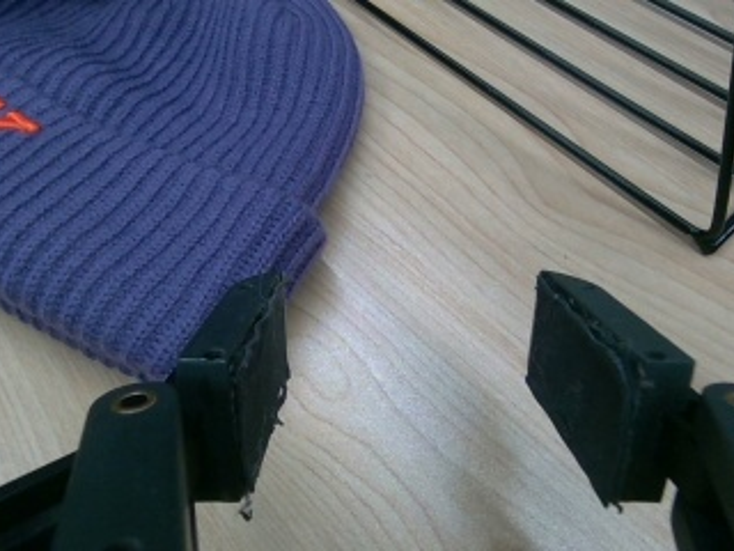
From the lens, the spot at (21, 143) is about 15.2 cm away.
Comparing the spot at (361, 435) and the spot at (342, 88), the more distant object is the spot at (342, 88).
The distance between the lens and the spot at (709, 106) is 18.8 cm.
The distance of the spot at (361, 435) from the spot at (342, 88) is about 12.1 cm.
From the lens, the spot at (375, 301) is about 15.5 cm away.
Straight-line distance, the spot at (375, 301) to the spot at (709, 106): 15.1 cm.
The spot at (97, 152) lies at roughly 15.0 cm from the camera.
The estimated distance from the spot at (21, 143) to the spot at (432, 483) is 15.7 cm.
